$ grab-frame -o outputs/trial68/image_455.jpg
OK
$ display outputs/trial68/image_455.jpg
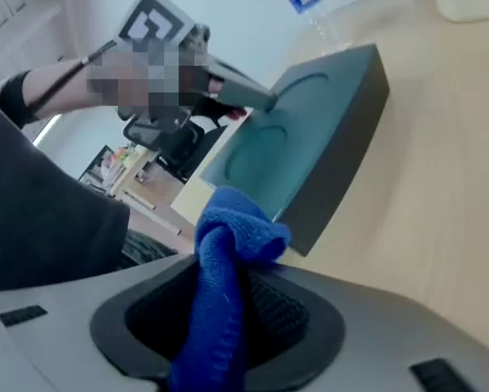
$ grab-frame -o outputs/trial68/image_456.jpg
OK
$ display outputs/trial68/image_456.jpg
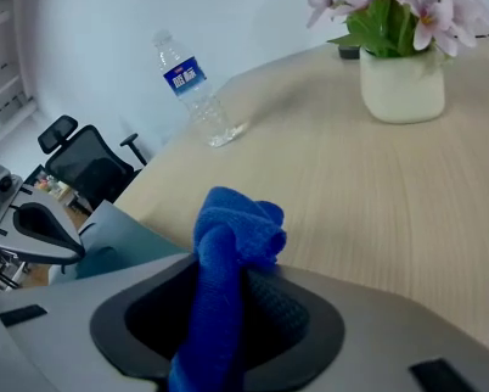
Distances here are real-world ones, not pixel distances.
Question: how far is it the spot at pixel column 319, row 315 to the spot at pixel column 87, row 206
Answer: 64.4 inches.

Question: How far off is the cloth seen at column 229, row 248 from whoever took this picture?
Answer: 3.8 inches.

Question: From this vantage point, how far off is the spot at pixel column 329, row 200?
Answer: 6.8 inches.

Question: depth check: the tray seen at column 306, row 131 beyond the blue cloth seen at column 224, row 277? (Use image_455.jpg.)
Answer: Yes.

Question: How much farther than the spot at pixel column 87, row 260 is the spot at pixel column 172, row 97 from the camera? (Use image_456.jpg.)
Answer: 32.3 inches.

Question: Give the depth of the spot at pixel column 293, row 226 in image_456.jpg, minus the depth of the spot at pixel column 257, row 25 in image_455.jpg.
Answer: -23.4 inches.

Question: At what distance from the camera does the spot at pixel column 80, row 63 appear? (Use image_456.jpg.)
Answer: 35.4 inches.

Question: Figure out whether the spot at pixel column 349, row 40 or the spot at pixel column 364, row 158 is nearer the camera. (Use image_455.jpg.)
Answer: The spot at pixel column 364, row 158.

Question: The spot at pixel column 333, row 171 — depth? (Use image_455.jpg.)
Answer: 5.9 inches.

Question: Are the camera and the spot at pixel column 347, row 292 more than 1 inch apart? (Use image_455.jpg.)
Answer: Yes.

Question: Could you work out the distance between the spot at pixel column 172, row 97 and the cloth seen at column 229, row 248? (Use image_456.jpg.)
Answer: 46.3 inches.

